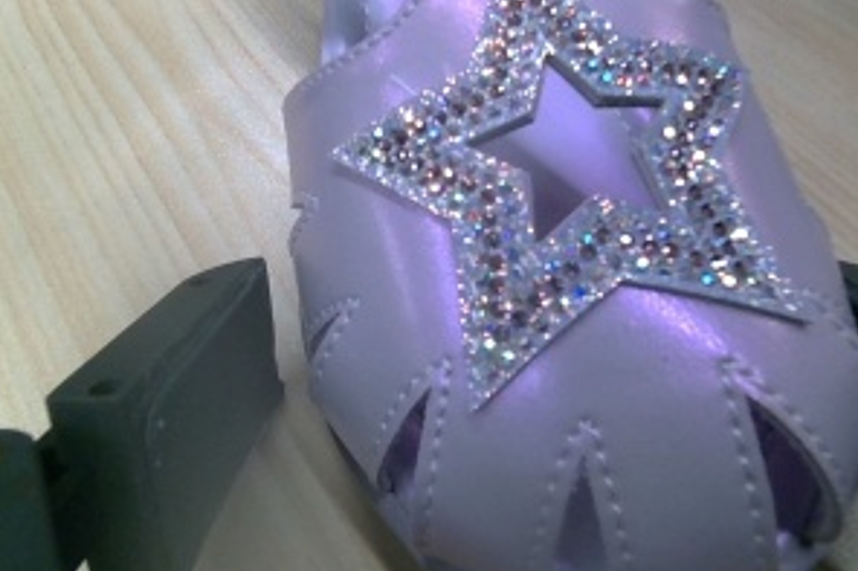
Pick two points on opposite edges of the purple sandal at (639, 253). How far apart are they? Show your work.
Physical span ≈ 5.5 cm
Edge pixels: (294, 253), (830, 253)
Span in the image = 830 − 294 = 536 px
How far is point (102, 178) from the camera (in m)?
0.121
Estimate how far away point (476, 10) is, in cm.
6.7
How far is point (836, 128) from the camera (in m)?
0.126
